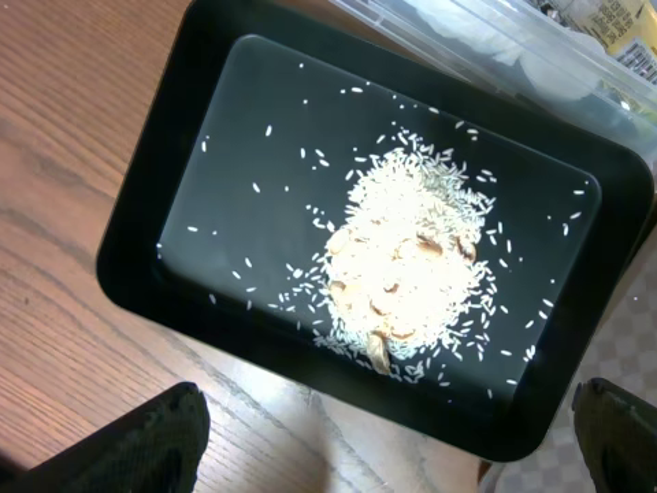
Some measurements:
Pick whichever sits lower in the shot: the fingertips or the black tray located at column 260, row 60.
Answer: the fingertips
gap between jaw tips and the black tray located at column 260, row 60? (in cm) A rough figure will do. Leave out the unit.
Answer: 25
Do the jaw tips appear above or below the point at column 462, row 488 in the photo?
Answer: above
